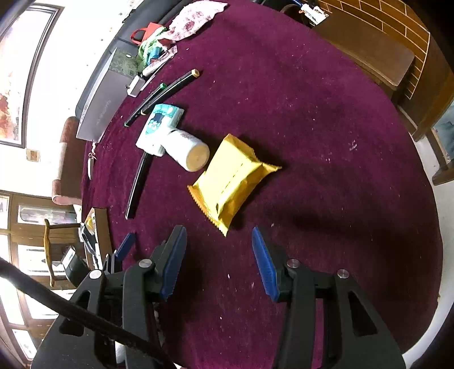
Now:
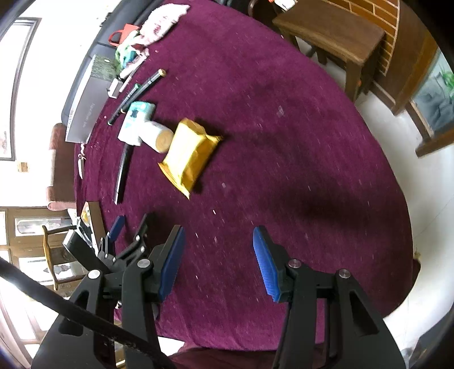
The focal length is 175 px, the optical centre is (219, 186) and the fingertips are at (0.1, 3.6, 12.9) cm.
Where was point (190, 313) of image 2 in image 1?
[204, 347]
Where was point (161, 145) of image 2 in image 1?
[193, 162]
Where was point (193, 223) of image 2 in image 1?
[225, 262]
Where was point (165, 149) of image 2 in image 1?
[197, 168]
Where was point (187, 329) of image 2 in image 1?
[198, 361]
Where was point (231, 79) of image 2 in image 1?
[288, 93]
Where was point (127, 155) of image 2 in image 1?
[145, 165]
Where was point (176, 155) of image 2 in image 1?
[213, 180]
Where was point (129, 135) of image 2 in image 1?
[150, 144]
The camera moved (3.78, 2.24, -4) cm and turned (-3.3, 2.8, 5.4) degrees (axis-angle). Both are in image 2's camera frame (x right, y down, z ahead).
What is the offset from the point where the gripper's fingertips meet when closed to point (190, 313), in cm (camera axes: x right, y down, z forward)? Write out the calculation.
In image 1: (204, 347)
Lens distortion: too large to triangulate
Depth by eye ~ 22.0 cm
Right of the camera ~ -4.5 cm
Down from the camera ~ 19.9 cm
From the fingertips = (right, down, depth) - fingertips = (-4.5, 19.9, 22.0) - (0.1, 3.6, 12.9) = (-4.6, 16.3, 9.1) cm
Would the fingertips close on that exact spot? no
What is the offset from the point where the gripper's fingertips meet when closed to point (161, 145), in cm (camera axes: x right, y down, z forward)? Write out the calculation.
In image 1: (193, 162)
Lens distortion: too large to triangulate
Depth by eye ~ 22.3 cm
Right of the camera ~ -7.7 cm
Down from the camera ~ -5.6 cm
From the fingertips = (right, down, depth) - fingertips = (-7.7, -5.6, 22.3) - (0.1, 3.6, 12.9) = (-7.8, -9.2, 9.4) cm
Would the fingertips close on that exact spot? no
